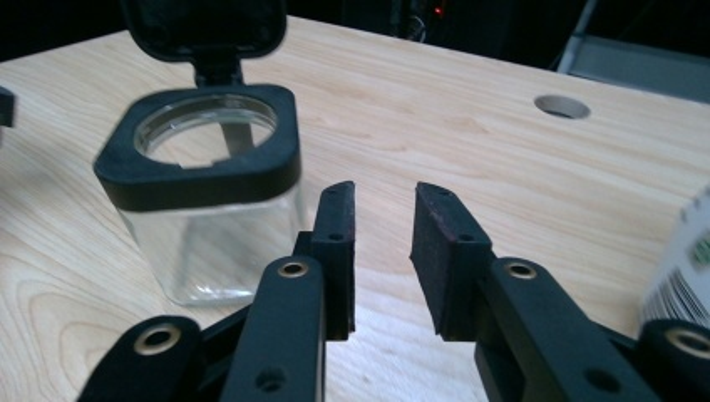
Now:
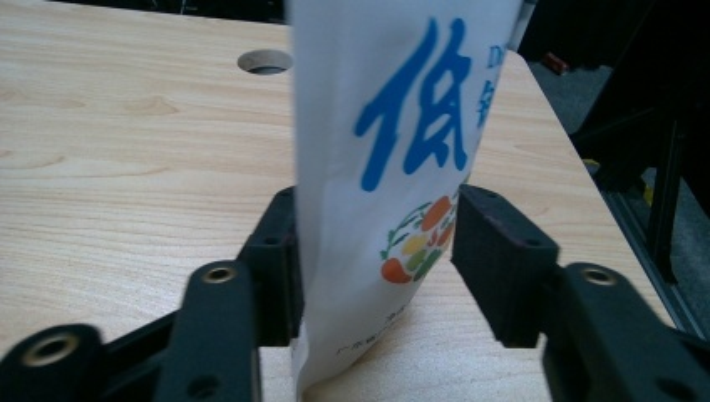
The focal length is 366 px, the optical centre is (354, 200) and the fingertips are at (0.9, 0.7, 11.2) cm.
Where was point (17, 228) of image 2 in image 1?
[382, 190]
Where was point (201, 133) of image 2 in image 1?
[511, 155]
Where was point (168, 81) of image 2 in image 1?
[476, 107]
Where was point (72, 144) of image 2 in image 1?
[410, 140]
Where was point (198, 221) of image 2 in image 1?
[520, 227]
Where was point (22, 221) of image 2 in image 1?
[385, 186]
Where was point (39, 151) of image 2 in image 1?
[387, 139]
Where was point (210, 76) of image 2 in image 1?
[511, 109]
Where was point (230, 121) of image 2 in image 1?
[536, 151]
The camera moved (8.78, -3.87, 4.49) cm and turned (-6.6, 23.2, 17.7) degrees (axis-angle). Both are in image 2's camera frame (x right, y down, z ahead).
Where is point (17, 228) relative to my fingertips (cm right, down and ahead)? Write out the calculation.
Match in image 1: (382, 190)
Lens distortion: small
Corrected for the turn = (382, 190) rotated by (6.6, -23.2, -17.7) degrees = (219, 161)
Disparity in x = 219 − 17 = 202 px
Pixels from centre = 219 − 354 = -135 px
Depth = (focal length × move right − pixels from centre × move ahead) / disparity = (366 × 8.78 − (-135) × 4.49) / 202 = (3213.48 − (-606.15)) / 202 = 3819.63 / 202 = 18.9 cm
Right of the camera ≈ -17.6 cm
Down from the camera ≈ 1.5 cm
From the fingertips = (right, down, depth) − fingertips = (-17.6, 1.5, 18.9) − (0.9, 0.7, 11.2) = (-18.5, 0.8, 7.7) cm
Between the fingers? no
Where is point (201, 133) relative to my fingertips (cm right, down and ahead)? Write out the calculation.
Match in image 1: (511, 155)
Lens distortion: small
Corrected for the turn = (511, 155) rotated by (6.6, -23.2, -17.7) degrees = (332, 95)
Disparity in x = 332 − 201 = 131 px
Pixels from centre = 332 − 354 = -22 px
Depth = (focal length × move right − pixels from centre × move ahead) / disparity = (366 × 8.78 − (-22) × 4.49) / 131 = (3213.48 − (-98.78)) / 131 = 3312.26 / 131 = 25.3 cm
Right of the camera = (x − centre x) × depth / focal length = (201 − 354) × 25.3 / 366 = -10.6 cm
Down from the camera = (y − centre y) × depth / focal length = (133 − 200) × 25.3 / 366 = -4.6 cm
From the fingertips = (right, down, depth) − fingertips = (-10.6, -4.6, 25.3) − (0.9, 0.7, 11.2) = (-11.5, -5.3, 14.1) cm
Between the fingers? no
